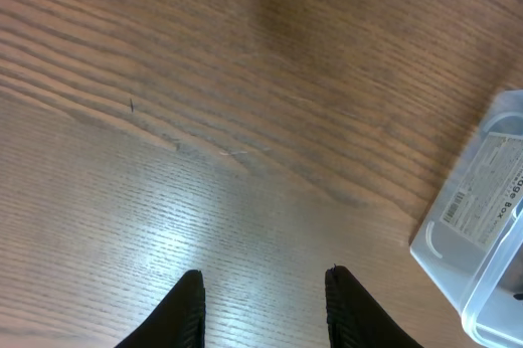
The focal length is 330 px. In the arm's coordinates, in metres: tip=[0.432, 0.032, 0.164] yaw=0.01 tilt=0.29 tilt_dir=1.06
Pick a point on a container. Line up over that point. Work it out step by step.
Container: pixel (479, 273)
Spot straight below the gripper: (249, 166)
Gap right in the image ≈ 0.140 m
Gap up in the image ≈ -0.053 m
Image right, in the arm's axes = (cos(yaw), sin(yaw)) = (cos(0.01), sin(0.01)) = (1.000, 0.010)
Image up, in the arm's axes = (-sin(yaw), cos(yaw)) = (-0.010, 1.000)
Move = gap right × image right + gap up × image up = 0.140 × (1.000, 0.010) + (-0.053) × (-0.010, 1.000) = (0.141, -0.052) m
Goal = tip + move = (0.432, 0.032) + (0.141, -0.052) = (0.573, -0.020) m
Distance to move = √(0.141² + (-0.052)²) = 0.150 m
Already lined up (within 0.02 m)? 0.150 ≥ 0.02, so no
